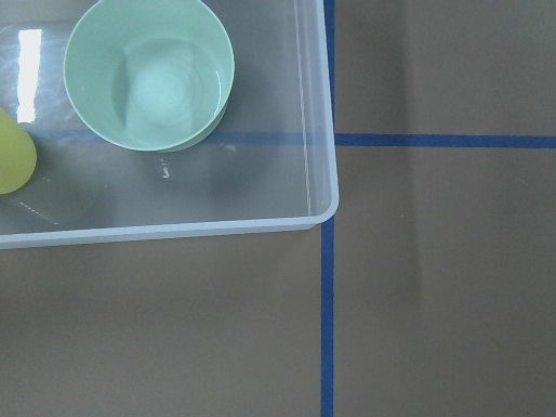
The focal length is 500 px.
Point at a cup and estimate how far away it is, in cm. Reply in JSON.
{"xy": [148, 75], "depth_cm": 39.3}
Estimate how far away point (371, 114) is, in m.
0.40
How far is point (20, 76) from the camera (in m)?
0.40
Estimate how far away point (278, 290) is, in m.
0.39
